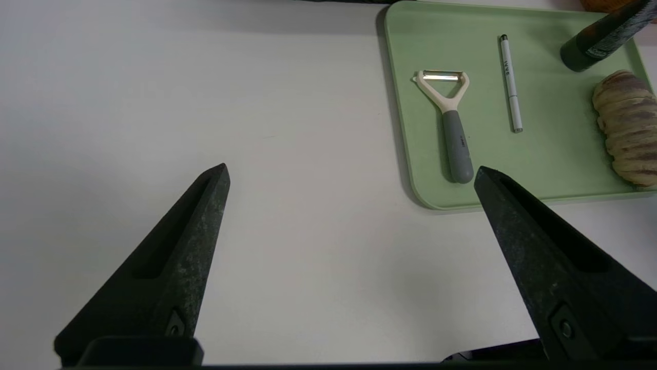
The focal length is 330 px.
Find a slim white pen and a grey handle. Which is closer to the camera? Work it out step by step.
Slim white pen: at (511, 91), depth: about 41.4 cm
Grey handle: at (462, 170), depth: about 35.5 cm
Compare the depths: 35.5 < 41.4
Closer to the camera: grey handle
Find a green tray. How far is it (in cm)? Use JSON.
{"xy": [553, 157], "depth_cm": 40.6}
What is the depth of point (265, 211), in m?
0.328
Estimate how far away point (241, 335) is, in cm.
29.6
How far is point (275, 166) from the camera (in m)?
0.342
